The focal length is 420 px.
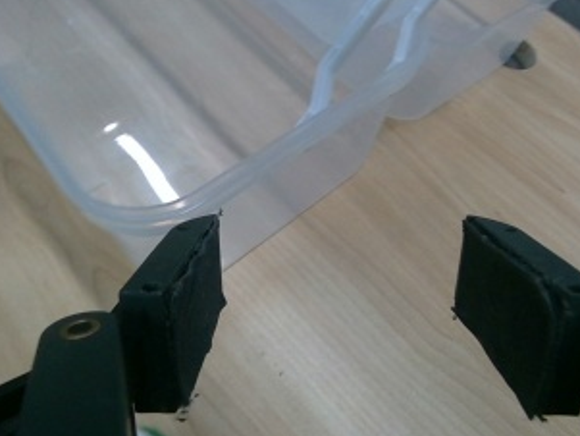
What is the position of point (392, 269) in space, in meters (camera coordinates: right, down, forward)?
(0.064, 0.032, 0.259)

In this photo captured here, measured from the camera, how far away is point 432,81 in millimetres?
288

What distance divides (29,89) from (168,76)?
9.4 centimetres

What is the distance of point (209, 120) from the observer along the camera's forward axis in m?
0.30

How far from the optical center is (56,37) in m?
0.32

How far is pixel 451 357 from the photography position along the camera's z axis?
23.7cm

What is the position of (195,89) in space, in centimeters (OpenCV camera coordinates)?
(-6.9, -9.4, 31.0)

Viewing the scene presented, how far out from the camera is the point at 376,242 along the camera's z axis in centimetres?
26.7

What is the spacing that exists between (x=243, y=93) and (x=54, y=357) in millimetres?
277

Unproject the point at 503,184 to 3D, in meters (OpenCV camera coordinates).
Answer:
(0.157, -0.025, 0.300)

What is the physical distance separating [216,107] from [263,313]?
0.506ft

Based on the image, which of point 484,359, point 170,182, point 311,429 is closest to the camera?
point 311,429

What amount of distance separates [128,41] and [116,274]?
19.1 cm

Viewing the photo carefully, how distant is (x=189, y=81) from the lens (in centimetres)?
31.3

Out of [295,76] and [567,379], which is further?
[295,76]

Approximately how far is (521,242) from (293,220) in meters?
0.19

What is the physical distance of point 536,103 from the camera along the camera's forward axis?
1.131 feet

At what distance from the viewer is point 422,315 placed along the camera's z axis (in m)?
0.25

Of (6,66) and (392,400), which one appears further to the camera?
(6,66)

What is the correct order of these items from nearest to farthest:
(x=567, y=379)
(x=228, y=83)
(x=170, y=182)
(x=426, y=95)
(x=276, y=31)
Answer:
1. (x=567, y=379)
2. (x=170, y=182)
3. (x=426, y=95)
4. (x=228, y=83)
5. (x=276, y=31)

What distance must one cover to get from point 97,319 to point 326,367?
17.9 cm

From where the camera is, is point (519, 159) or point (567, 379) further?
point (519, 159)

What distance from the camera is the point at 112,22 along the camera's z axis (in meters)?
0.33
